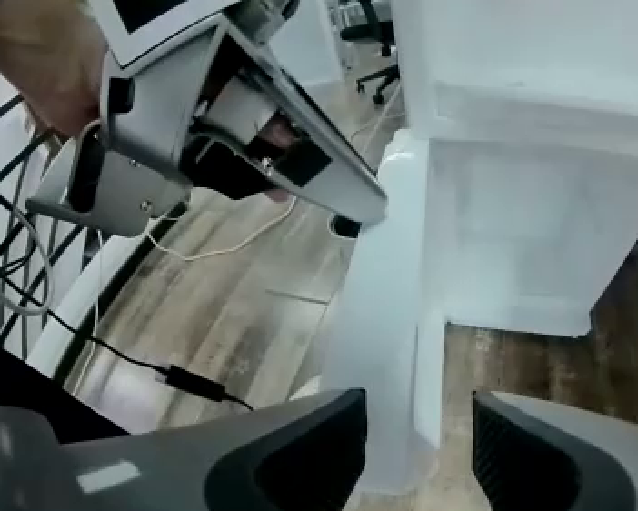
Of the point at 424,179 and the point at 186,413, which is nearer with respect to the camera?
the point at 424,179

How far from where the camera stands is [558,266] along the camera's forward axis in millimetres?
311

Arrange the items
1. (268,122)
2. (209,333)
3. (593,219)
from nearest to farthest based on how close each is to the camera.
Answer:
(268,122) < (593,219) < (209,333)

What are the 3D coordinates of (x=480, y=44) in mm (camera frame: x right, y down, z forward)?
(121, -182, 167)

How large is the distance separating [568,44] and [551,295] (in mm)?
414

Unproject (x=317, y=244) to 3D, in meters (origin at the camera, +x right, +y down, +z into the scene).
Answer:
(-0.006, -0.031, 0.819)

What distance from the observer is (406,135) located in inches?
9.88

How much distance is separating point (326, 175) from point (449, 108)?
154 mm

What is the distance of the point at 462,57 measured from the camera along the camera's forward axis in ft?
0.599

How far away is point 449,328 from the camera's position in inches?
19.53

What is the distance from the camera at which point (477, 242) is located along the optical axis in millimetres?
350

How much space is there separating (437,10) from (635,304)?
682 mm

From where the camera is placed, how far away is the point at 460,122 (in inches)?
8.03

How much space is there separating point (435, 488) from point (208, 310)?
700 mm

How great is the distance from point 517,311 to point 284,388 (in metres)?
0.501

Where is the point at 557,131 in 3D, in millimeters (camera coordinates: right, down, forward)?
(194, -110, 161)

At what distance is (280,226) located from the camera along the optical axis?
3.053 ft

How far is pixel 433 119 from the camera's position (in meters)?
0.218

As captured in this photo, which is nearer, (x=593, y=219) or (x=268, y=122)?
(x=268, y=122)

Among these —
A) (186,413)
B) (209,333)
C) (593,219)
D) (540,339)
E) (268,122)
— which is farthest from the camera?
(209,333)

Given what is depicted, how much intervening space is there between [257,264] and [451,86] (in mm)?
746

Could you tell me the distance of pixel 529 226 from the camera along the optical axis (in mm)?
286
